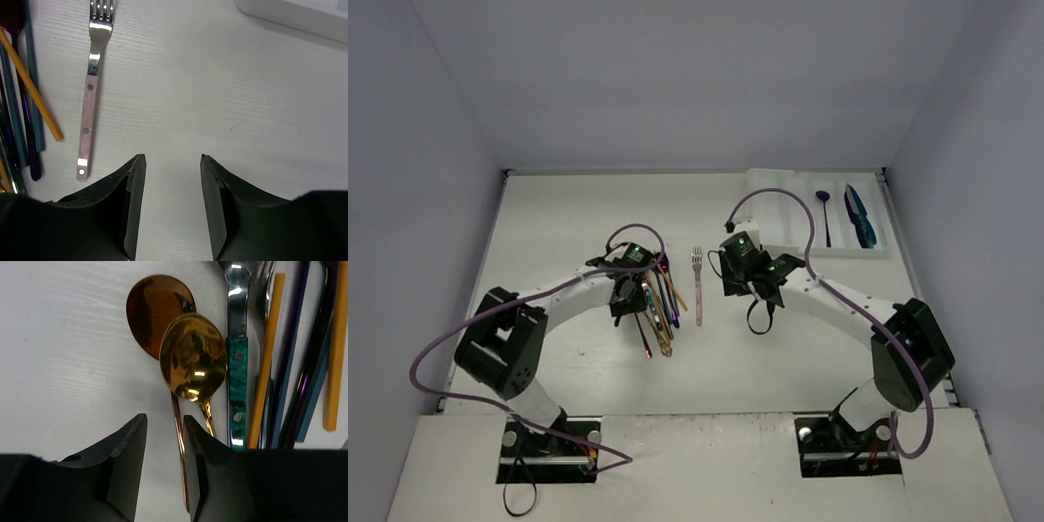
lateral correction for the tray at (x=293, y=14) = right
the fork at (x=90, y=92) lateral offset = left 3.4 inches
